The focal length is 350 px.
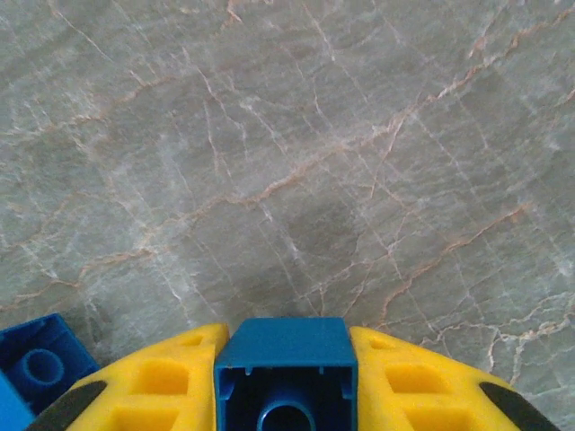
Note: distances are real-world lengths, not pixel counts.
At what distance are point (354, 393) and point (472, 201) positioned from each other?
0.265 ft

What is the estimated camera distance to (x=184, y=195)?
128mm

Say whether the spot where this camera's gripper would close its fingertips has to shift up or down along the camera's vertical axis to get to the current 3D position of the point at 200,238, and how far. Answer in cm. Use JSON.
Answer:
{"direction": "up", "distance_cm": 2.6}

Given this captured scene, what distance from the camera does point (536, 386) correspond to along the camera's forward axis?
0.12 metres

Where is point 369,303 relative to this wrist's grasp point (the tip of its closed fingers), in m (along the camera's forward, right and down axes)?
(0.028, 0.027, -0.004)

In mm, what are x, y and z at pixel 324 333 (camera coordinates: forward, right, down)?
(92, 9, 32)

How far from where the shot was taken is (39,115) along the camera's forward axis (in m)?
0.13

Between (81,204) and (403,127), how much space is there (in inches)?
4.77

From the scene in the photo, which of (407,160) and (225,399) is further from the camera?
(407,160)

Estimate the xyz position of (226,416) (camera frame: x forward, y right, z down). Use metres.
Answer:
(0.072, -0.013, 0.042)

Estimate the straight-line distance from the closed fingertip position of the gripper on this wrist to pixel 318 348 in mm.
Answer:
15

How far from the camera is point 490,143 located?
0.399 feet

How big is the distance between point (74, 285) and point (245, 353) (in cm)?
8.6

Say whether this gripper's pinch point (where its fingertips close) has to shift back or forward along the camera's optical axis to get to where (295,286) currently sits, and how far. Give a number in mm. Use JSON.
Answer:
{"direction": "forward", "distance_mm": 30}

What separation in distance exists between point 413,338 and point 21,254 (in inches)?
5.76

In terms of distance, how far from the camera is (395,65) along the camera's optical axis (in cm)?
12.5

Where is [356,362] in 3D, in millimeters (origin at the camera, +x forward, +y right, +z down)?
(72, 13, 31)

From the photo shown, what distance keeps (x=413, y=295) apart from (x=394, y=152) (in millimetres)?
50

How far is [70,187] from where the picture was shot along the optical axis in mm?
131

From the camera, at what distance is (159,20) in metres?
0.13

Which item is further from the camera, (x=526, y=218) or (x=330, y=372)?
(x=526, y=218)

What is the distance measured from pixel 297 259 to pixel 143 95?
0.276 feet

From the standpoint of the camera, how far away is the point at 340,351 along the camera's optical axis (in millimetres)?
78

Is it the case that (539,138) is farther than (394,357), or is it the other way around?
(539,138)

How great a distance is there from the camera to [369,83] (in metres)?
0.13
